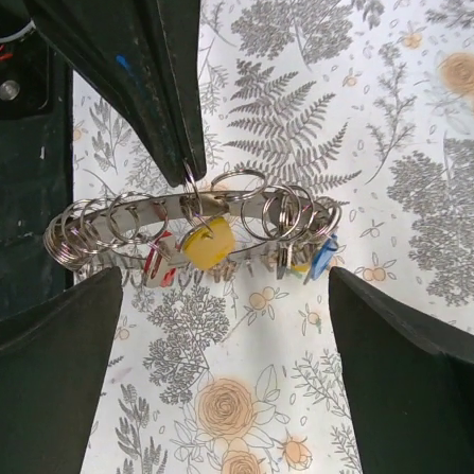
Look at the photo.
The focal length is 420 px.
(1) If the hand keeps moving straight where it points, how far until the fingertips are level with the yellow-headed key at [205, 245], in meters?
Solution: 0.023
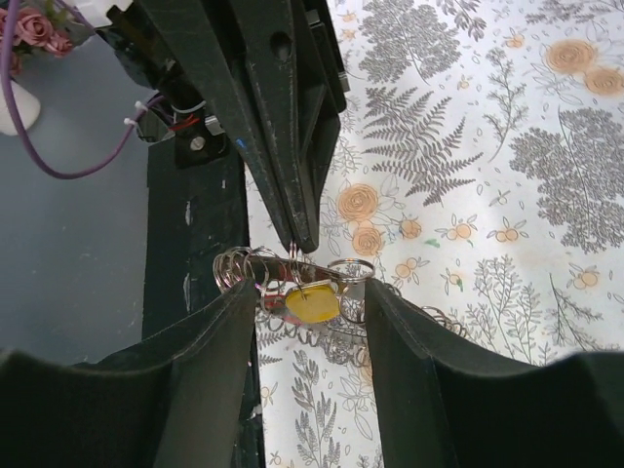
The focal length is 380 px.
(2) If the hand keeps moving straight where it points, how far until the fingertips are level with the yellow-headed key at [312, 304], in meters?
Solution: 0.012
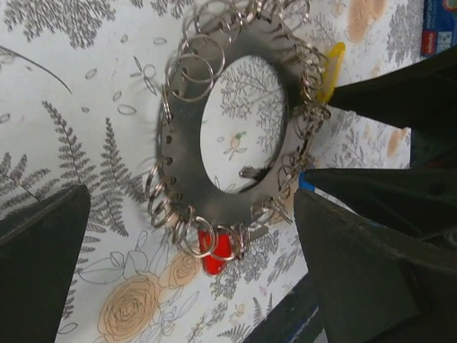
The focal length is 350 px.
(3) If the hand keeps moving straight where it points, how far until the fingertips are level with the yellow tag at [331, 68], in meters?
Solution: 0.145
